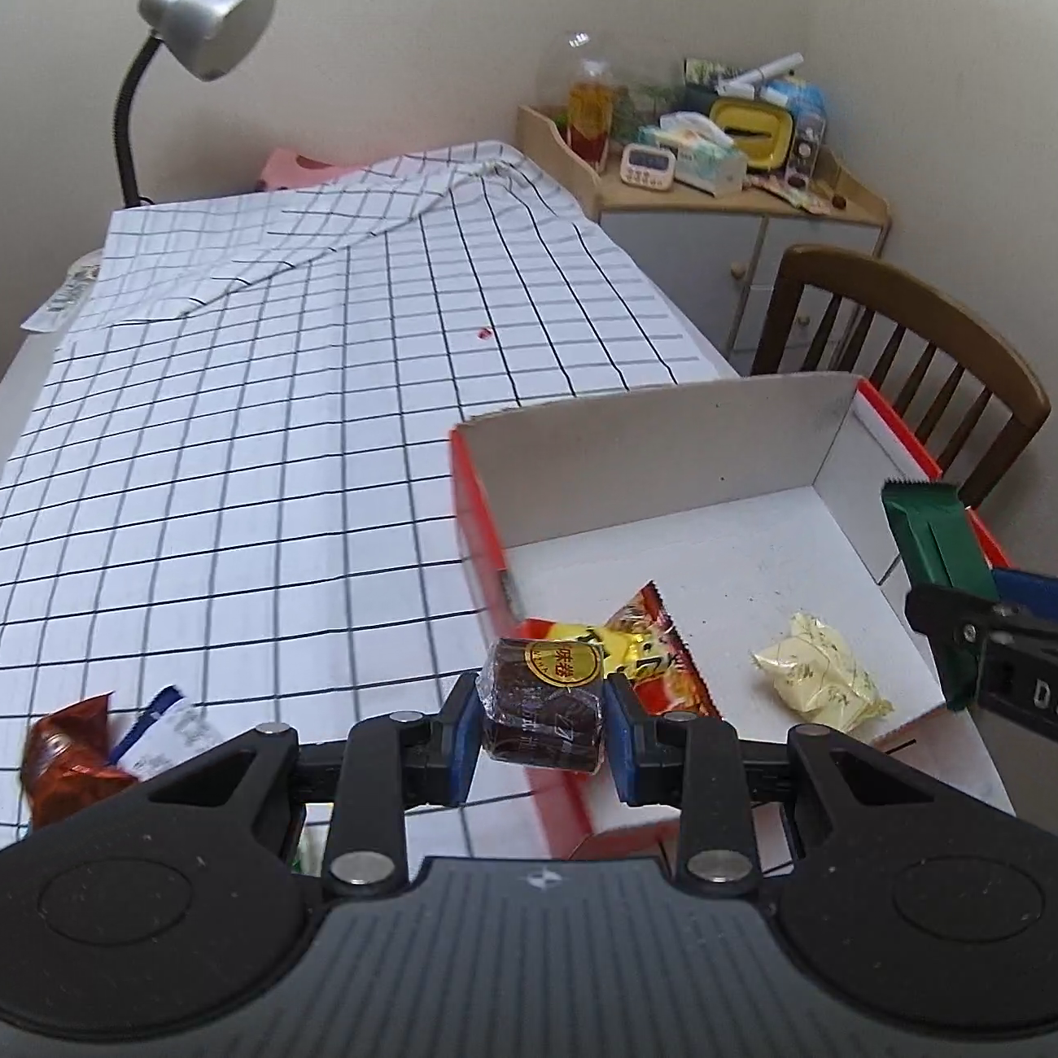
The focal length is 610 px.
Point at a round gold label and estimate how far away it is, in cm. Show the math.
Position in the image: (564, 662)
Endpoints: (526, 664), (601, 664)
Size in pixels = 601 - 526 = 75 px
Actual size ≈ 1.8 cm
Distance from the camera = focal length · actual size / size in pixels = 610 · 1.8 / 75 = 14.6 cm
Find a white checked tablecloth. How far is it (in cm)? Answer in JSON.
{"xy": [264, 424], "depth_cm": 45.5}
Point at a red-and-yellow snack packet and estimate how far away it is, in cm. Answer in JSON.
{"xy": [635, 644], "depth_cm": 28.4}
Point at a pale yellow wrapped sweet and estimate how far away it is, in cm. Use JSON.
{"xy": [822, 676], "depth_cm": 30.5}
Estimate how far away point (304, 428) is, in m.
0.456
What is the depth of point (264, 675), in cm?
32.5
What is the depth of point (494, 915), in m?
0.053
